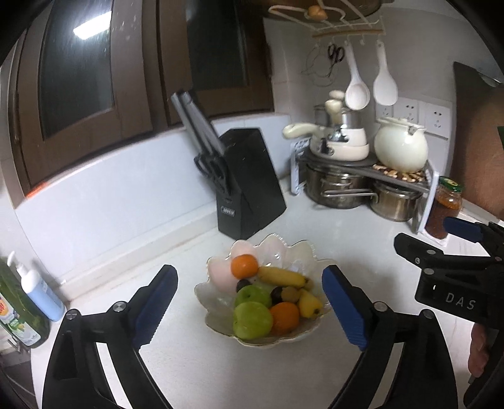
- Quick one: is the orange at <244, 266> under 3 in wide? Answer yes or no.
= Yes
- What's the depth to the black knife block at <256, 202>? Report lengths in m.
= 0.412
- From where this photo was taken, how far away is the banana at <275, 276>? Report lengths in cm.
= 28.4
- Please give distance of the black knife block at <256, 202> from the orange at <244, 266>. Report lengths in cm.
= 16.1
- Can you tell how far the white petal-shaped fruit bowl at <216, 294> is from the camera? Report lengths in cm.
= 26.5
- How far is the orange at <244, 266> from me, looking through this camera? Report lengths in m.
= 0.293
